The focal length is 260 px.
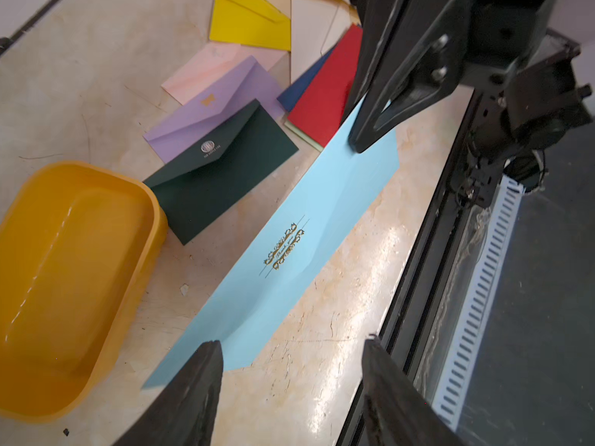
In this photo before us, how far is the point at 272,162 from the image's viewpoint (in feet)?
1.30

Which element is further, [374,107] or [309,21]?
[309,21]

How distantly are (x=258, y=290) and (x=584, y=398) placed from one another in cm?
50.5

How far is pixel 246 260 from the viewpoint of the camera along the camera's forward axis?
14.6 centimetres

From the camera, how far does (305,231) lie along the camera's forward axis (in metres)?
0.17

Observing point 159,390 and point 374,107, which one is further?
point 159,390

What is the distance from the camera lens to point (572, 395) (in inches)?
14.95

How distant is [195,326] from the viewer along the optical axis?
0.415 ft

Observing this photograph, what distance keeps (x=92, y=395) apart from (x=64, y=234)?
196 millimetres

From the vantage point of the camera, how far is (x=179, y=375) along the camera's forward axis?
7.5cm

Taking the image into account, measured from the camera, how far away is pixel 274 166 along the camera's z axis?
0.40m

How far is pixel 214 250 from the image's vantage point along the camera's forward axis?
0.36m

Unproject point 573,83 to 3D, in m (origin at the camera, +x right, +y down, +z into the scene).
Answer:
(0.303, -0.144, 0.290)

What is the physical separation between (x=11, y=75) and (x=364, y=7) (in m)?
0.54

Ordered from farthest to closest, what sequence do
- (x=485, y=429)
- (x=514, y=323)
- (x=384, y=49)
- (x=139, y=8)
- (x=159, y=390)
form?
(x=139, y=8), (x=514, y=323), (x=485, y=429), (x=159, y=390), (x=384, y=49)

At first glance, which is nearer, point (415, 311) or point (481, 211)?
point (415, 311)

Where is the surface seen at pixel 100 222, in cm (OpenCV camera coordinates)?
(-27.4, -0.1, 34.4)

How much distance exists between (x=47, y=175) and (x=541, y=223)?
70.4 centimetres

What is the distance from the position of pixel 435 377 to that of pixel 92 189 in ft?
1.74

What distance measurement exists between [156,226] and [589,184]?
67.8 centimetres

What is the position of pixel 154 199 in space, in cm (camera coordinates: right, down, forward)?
(-17.2, -2.7, 29.9)

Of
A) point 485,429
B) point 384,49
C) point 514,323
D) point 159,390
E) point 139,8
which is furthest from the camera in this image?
point 139,8

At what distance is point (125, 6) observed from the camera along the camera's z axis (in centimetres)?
41.9
